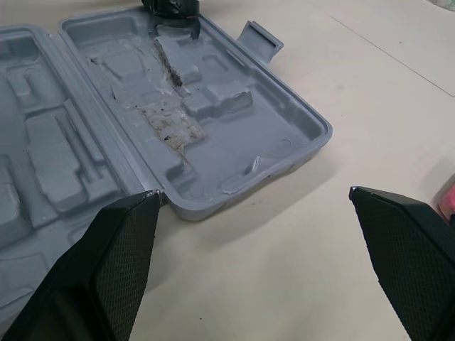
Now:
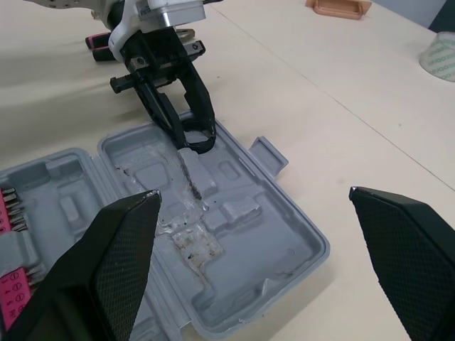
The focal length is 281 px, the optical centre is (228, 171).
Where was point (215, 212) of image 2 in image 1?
[197, 96]
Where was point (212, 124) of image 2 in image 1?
[196, 15]
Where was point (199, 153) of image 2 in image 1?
[180, 45]
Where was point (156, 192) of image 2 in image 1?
on the gripper
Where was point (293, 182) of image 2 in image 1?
[289, 82]
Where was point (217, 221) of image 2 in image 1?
[199, 103]
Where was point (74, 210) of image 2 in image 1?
[25, 87]
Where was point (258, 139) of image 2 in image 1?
[248, 24]
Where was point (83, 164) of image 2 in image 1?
[39, 43]
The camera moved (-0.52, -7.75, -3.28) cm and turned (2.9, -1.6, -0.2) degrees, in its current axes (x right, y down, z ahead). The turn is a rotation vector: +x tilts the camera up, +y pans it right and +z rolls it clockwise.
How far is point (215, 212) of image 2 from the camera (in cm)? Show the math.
Match in image 1: (197, 96)
Lens distortion: small
Corrected for the turn = (197, 96) rotated by (-2.9, 1.6, 0.2) degrees = (205, 111)
Parallax in y = 111 − 212 = -101 px
Pixels from centre = 111 − 171 = -60 px
Depth = (focal length × move down − pixels from centre × move ahead) / parallax = (281 × (-7.75) − (-60) × (-3.28)) / (-101) = (-2177.75 − 196.8) / (-101) = -2374.55 / (-101) = 23.5 cm
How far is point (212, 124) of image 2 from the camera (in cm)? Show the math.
Match in image 1: (196, 15)
Lens distortion: small
Corrected for the turn = (196, 15) rotated by (-2.9, 1.6, 0.2) degrees = (205, 33)
Parallax in y = 33 − 124 = -91 px
Pixels from centre = 33 − 171 = -138 px
Depth = (focal length × move down − pixels from centre × move ahead) / parallax = (281 × (-7.75) − (-138) × (-3.28)) / (-91) = (-2177.75 − 452.64) / (-91) = -2630.39 / (-91) = 28.9 cm
